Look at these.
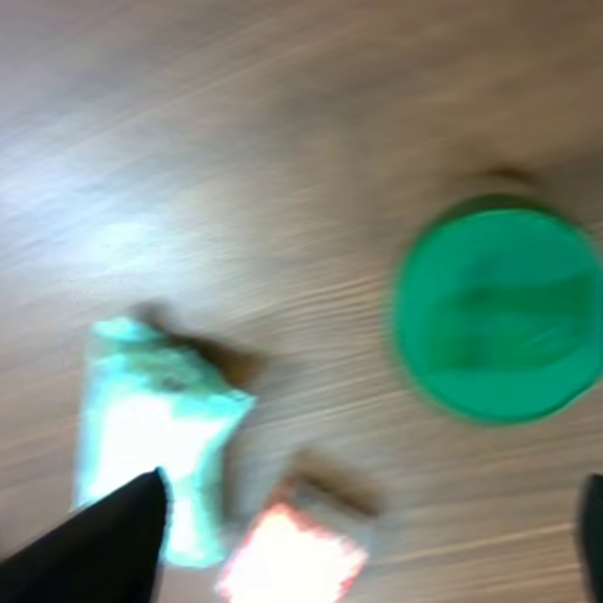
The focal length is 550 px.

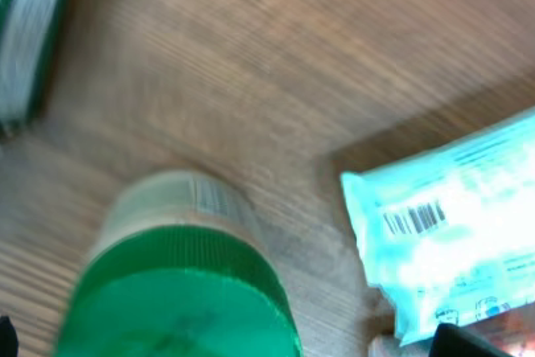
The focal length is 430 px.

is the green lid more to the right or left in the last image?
left
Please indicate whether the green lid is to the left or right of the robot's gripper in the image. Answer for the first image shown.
right
